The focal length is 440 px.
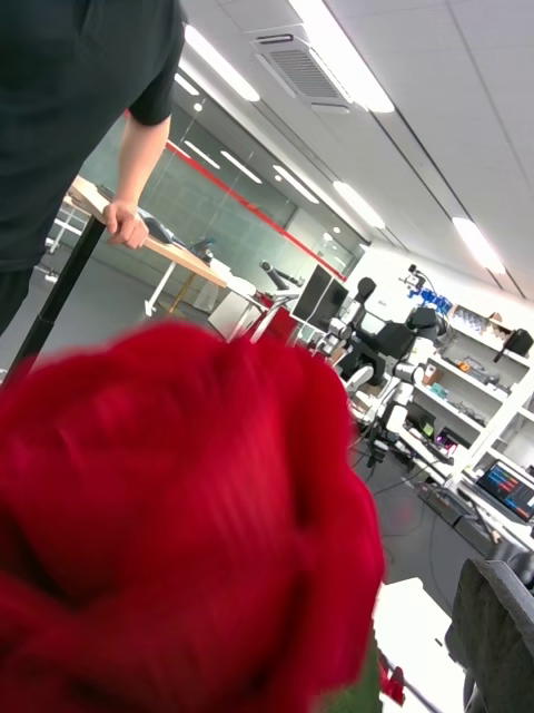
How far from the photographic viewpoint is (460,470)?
9.858 feet

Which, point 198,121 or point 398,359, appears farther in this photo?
point 198,121

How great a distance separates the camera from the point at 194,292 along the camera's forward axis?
22.227 ft

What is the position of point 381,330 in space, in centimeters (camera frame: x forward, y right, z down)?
(222.2, 59.2, -13.4)

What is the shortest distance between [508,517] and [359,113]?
3517 millimetres

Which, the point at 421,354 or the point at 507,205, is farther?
the point at 507,205

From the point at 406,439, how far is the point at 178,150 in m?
4.740

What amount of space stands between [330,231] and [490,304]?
248.8 cm

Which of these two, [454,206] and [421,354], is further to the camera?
[454,206]

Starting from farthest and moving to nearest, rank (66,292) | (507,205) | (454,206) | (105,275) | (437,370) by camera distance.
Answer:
(437,370)
(105,275)
(454,206)
(507,205)
(66,292)

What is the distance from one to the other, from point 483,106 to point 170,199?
159.93 inches

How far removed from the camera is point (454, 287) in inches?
245.23

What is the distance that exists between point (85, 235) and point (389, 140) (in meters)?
3.539

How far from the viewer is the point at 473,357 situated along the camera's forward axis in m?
6.106

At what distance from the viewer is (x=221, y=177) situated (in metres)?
6.051

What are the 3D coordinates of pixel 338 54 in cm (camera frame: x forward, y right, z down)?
(333.8, 57.3, -234.1)

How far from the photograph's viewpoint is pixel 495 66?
260.3cm

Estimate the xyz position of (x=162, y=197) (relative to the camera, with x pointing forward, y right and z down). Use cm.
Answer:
(587.9, -137.2, -214.8)

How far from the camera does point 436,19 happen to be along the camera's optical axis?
2539 millimetres

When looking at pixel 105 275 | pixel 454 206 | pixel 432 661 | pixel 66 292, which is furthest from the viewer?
pixel 105 275

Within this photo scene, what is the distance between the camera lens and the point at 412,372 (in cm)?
205.0

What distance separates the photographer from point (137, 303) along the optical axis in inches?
207.69

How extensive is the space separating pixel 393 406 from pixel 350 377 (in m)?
0.344
